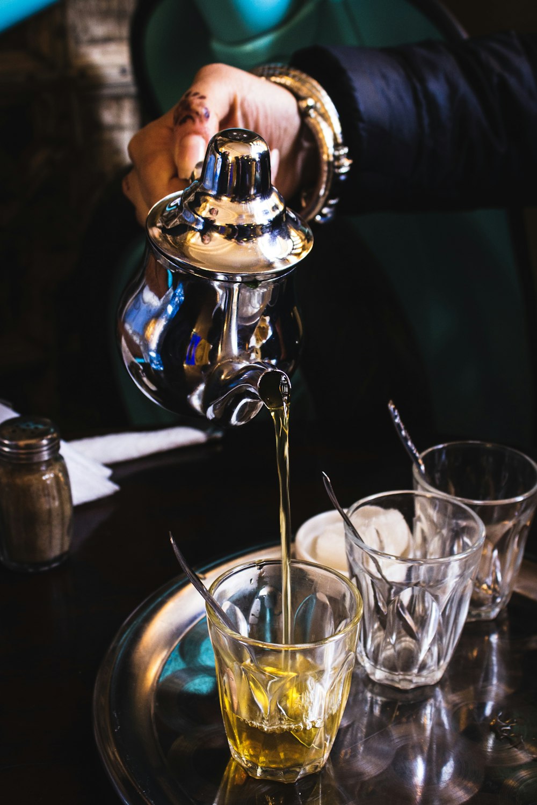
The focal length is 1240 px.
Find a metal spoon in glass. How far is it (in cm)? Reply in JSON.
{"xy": [350, 523], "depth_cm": 63.9}
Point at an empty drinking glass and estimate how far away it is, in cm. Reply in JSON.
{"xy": [411, 582], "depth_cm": 64.1}
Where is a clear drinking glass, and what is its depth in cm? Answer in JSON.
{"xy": [279, 674], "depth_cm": 57.3}
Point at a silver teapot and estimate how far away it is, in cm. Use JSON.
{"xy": [217, 291], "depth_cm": 58.9}
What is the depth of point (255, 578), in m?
0.623
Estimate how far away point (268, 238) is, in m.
0.586
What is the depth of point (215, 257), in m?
0.573
